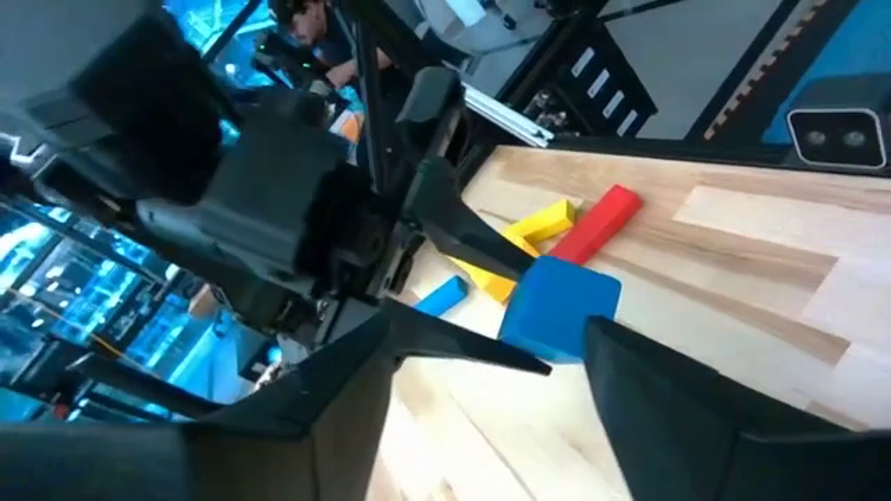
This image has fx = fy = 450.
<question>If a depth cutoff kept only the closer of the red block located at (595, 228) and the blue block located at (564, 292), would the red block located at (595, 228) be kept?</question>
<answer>no</answer>
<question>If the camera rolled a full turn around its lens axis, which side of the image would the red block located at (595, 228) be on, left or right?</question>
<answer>right</answer>
